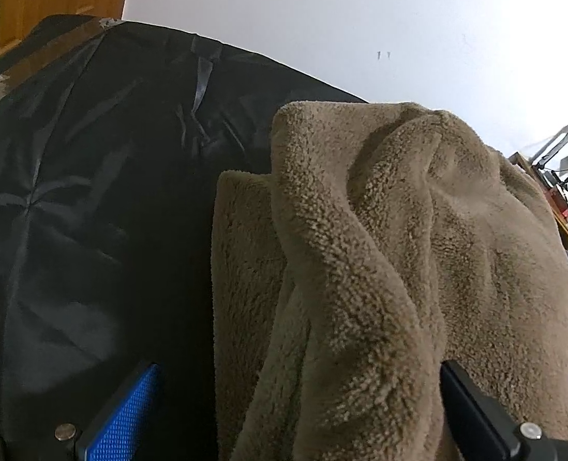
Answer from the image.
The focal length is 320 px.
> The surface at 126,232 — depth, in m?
Approx. 0.135 m
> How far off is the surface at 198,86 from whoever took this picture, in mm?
Approx. 229 mm
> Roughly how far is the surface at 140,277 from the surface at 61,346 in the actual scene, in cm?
Approx. 4.5 cm
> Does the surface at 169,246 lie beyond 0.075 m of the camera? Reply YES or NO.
YES
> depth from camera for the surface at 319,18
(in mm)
Approx. 1130 mm
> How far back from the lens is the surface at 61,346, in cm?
Approx. 9.5 cm
